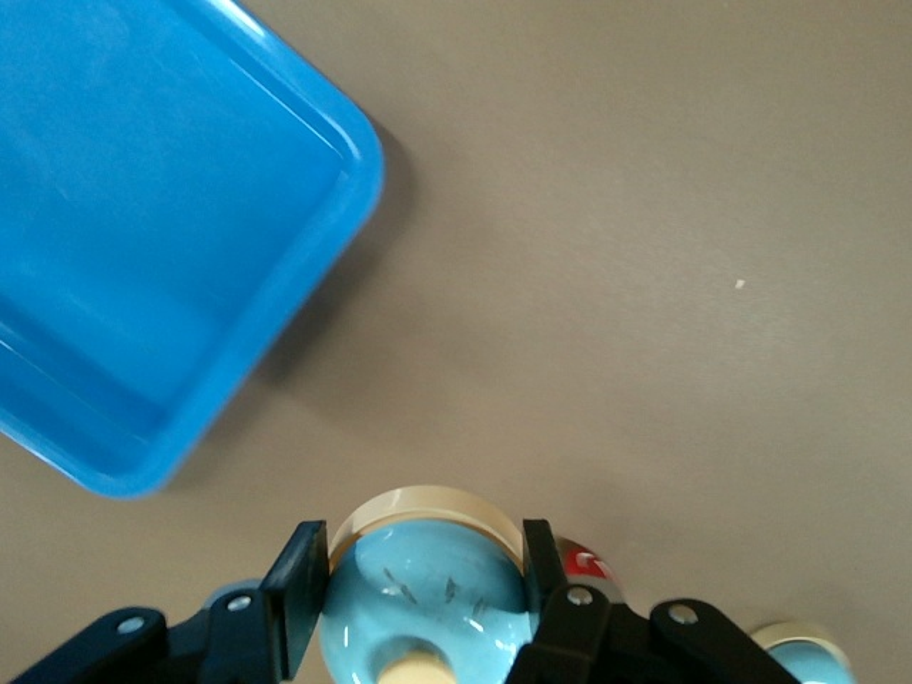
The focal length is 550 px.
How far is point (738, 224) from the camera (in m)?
0.289
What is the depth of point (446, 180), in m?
0.290
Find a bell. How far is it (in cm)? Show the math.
Pixel: (421, 592)
Endpoints: (428, 486), (428, 651)
Span in pixels = 651 − 486 = 165 px
Actual span ≈ 4.3 cm
Depth = focal length × actual span / span in pixels = 550 × 4.3 / 165 = 14.3 cm
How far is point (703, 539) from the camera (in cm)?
33.9
